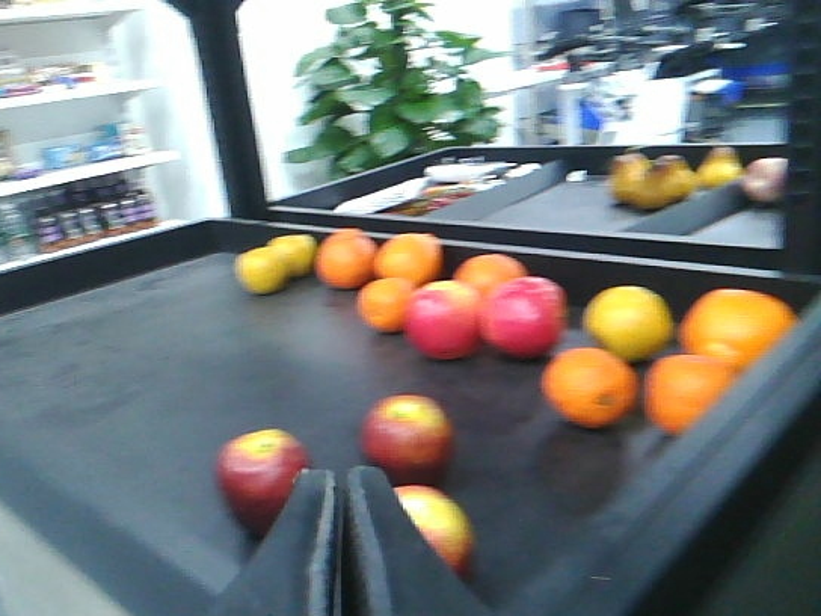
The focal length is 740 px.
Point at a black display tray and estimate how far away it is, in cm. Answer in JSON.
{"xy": [88, 378], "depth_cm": 98.6}
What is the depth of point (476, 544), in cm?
56.5
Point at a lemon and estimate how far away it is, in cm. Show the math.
Pixel: (628, 317)
Endpoints: (600, 291), (660, 351)
Size in the image = sqrt((660 - 600)**2 + (351 - 291)**2) = 85 px
Actual size ~ 8.9 cm
Depth = focal length * actual size / size in the image = 740 * 8.9 / 85 = 77.5 cm
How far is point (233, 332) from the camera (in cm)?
109.0
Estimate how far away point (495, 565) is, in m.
0.54
